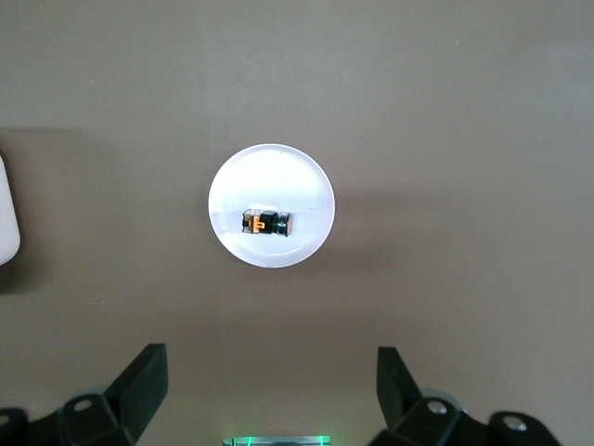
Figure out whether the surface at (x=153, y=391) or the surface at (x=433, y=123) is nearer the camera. surface at (x=153, y=391)
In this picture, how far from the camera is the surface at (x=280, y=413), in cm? 63.7
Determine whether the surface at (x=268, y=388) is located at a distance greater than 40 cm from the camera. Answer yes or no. yes
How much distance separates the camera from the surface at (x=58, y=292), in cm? 58.3
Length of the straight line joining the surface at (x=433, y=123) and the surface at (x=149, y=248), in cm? 46.7
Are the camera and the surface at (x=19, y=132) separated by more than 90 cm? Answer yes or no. no
